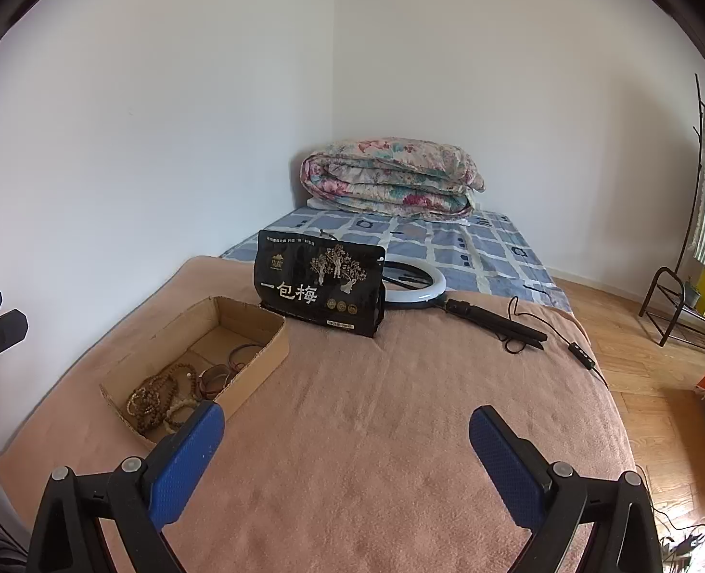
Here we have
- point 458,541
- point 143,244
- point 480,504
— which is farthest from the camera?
point 143,244

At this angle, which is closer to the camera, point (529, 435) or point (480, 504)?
point (480, 504)

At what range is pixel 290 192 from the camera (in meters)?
1.220

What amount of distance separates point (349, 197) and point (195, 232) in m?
0.666

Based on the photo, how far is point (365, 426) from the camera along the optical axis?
33.2 centimetres

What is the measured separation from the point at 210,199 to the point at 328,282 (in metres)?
0.510

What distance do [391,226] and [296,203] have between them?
48.1 cm

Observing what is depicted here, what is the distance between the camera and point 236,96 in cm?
72.9

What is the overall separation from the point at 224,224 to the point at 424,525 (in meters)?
0.885

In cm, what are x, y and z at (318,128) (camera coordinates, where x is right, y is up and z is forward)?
(-16.4, 81.6, 136.2)

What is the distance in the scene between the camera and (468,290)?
2.208 ft

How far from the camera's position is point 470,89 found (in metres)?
1.227

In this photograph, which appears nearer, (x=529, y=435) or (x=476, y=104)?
(x=529, y=435)

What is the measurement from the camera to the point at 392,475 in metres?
0.272

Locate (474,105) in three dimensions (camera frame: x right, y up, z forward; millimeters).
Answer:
(644, 976, 1269)

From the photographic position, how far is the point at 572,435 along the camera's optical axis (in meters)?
0.295

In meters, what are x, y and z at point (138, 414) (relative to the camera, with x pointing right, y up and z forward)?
(-0.296, -0.168, 0.301)

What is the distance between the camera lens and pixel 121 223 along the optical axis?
0.472 metres

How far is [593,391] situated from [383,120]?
60.60 inches

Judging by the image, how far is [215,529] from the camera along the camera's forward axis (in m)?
0.198

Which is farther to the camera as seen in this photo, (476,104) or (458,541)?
(476,104)

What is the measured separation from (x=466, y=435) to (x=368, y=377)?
0.526ft

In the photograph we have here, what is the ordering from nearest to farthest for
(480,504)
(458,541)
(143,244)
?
(458,541) < (480,504) < (143,244)
